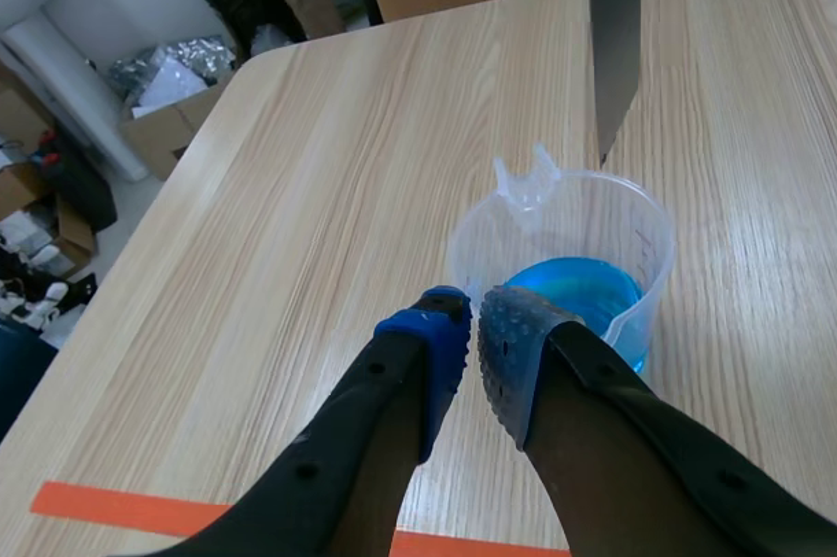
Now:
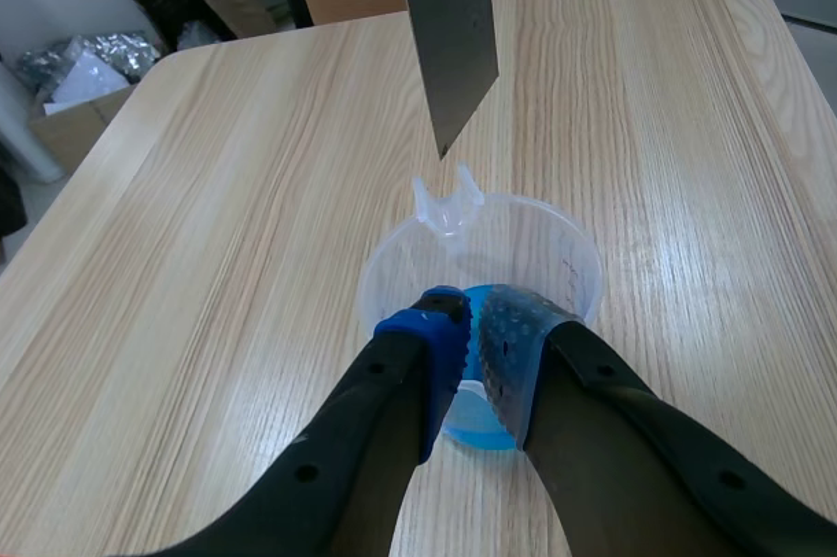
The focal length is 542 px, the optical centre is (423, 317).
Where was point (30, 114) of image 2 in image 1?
[120, 118]
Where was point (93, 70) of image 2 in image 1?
[176, 75]
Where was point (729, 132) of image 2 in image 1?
[807, 107]
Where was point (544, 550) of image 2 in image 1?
hidden
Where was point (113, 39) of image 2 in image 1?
[193, 44]
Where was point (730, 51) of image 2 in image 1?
[812, 25]
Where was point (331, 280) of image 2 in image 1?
[412, 257]
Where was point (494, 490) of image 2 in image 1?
hidden
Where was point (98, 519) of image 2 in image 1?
[212, 463]
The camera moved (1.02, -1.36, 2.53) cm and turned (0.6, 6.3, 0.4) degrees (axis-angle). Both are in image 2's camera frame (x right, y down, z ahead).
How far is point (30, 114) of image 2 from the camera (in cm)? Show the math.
In image 1: (120, 118)
Lens distortion: small
Without the rotation = (120, 118) rotated by (-0.6, -6.3, -0.4) degrees = (36, 113)
Disparity in x = 36 - 30 = 6 px, too small to triangulate
Depth by eye ≈ 199.3 cm
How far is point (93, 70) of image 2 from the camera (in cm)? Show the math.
In image 1: (176, 75)
Lens distortion: small
Without the rotation = (176, 75) rotated by (-0.6, -6.3, -0.4) degrees = (100, 70)
Disparity in x = 100 - 93 = 7 px, too small to triangulate
Depth by eye ≈ 198.1 cm
